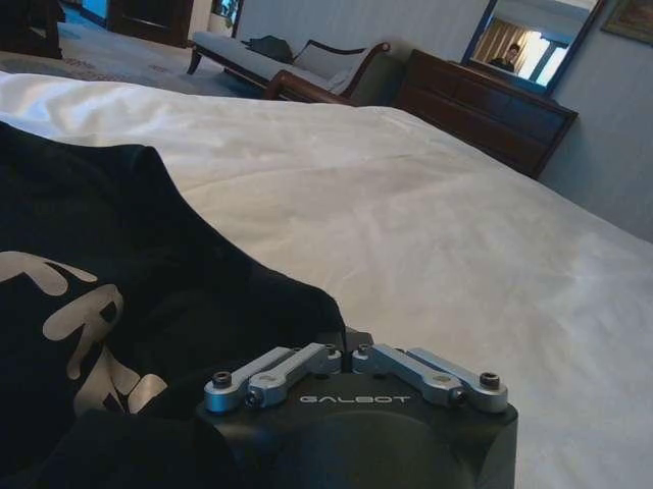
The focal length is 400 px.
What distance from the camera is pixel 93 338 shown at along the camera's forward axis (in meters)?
0.202

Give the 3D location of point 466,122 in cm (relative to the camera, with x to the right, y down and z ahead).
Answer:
(97.4, -83.7, 268.4)

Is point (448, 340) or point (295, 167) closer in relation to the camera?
point (448, 340)

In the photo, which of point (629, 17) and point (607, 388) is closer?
point (607, 388)

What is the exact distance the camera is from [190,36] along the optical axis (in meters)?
4.503

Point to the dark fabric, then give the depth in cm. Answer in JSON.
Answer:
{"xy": [154, 307], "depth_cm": 26.3}

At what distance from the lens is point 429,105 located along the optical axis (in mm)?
2794

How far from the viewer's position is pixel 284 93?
5.755 ft

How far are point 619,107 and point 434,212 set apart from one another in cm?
277.6

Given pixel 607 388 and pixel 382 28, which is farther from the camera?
pixel 382 28

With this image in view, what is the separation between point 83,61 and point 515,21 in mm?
3045

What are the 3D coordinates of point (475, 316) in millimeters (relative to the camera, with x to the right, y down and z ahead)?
(159, 72, 411)

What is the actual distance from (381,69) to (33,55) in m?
2.290

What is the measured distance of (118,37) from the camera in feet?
12.440

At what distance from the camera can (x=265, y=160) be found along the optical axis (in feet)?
1.898

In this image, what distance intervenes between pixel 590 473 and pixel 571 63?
10.320ft

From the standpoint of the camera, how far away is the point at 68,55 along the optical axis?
9.227 feet

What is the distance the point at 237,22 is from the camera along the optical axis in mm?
3971
